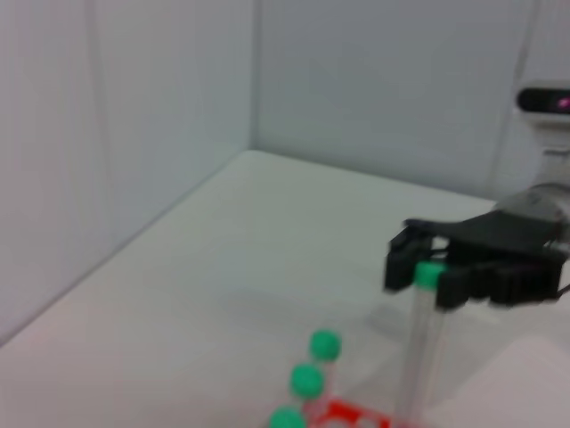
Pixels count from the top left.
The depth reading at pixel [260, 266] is 0.62 m.
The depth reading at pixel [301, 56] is 0.81 m.
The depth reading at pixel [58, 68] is 0.46 m.
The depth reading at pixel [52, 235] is 0.51 m.
